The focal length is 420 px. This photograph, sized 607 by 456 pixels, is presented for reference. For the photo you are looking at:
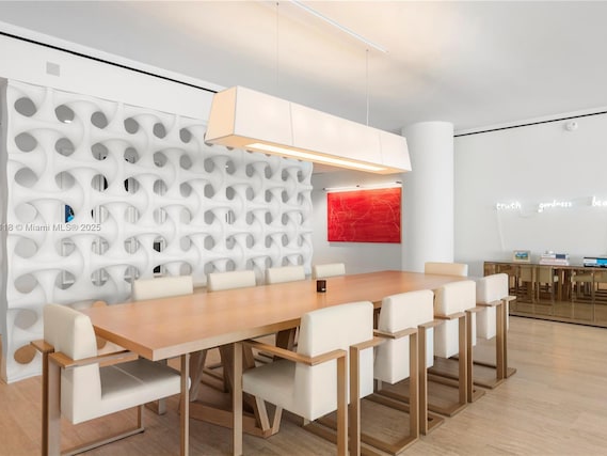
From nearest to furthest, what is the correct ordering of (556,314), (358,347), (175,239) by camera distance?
(358,347) → (175,239) → (556,314)

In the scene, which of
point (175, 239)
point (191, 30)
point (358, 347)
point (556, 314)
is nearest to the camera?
point (358, 347)

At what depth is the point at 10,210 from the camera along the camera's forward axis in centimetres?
365

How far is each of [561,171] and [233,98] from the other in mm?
5376

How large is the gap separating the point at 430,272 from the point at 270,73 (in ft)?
9.69

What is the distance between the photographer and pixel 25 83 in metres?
3.70

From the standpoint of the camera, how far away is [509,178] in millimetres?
6632

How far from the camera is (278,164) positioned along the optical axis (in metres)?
5.95

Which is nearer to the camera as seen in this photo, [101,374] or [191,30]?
[101,374]

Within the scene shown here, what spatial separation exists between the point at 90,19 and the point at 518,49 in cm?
384

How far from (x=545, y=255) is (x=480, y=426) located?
4.02 m

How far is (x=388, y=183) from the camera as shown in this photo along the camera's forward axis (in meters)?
8.27

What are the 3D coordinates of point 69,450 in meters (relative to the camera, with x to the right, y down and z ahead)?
(-1.40, 1.33, 2.53)

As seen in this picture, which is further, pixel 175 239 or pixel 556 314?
pixel 556 314

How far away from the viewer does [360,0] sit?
123 inches

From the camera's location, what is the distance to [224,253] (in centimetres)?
516

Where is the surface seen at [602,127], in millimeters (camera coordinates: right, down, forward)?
(4135, -1387, 5800)

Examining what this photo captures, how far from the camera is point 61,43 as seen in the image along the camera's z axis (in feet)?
12.7

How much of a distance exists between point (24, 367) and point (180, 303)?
78.6 inches

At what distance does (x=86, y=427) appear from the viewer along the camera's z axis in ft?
9.37

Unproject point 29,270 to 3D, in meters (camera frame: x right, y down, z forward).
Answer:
(-2.43, 0.38, 3.74)

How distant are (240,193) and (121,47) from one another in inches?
83.3
